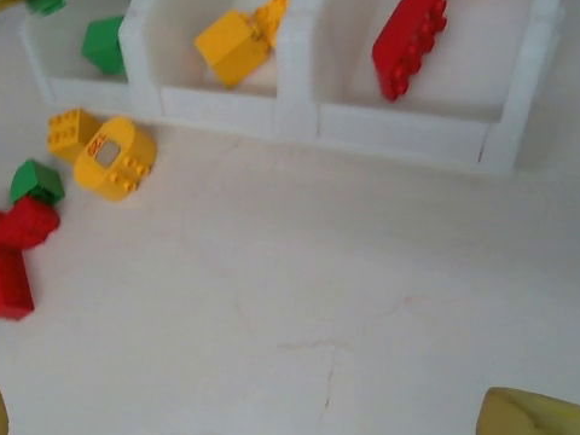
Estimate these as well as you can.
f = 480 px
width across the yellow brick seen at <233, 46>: 4.2 cm
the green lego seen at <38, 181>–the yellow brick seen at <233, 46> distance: 19.0 cm
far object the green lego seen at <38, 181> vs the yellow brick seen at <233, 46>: the green lego
